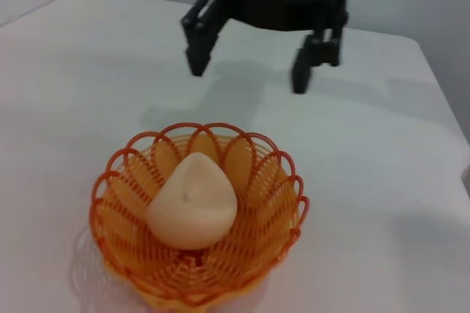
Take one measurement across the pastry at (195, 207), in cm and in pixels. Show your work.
Actual size ≈ 5.0 cm
Edges: (164, 184), (228, 231)
Apparent size = √((228 − 164)² + (231 − 184)²) = 79 px
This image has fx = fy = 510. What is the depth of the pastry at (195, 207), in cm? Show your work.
Depth = focal length × actual size / apparent size = 510 × 5.0 / 79 = 32.3 cm
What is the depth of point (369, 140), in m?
0.52
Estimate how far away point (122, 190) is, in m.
0.34
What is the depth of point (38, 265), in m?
0.33
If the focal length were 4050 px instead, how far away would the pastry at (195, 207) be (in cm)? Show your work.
Depth = focal length × actual size / apparent size = 4050 × 5.0 / 79 = 256.3 cm
